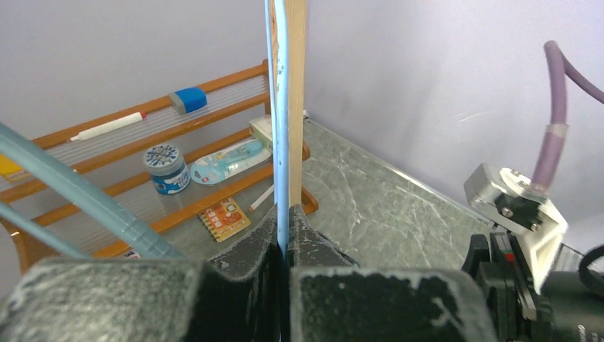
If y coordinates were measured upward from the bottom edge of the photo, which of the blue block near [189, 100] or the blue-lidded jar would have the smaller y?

the blue-lidded jar

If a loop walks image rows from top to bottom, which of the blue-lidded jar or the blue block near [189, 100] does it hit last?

the blue-lidded jar

